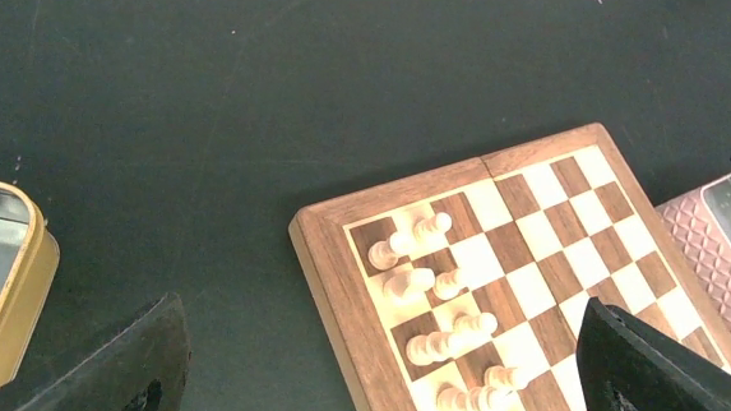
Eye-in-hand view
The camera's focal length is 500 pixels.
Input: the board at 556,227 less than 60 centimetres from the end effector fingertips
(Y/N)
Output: Y
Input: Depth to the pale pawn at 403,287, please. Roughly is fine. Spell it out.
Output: twenty-seven centimetres
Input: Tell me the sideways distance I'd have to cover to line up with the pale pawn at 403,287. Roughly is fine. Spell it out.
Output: one centimetre to the right
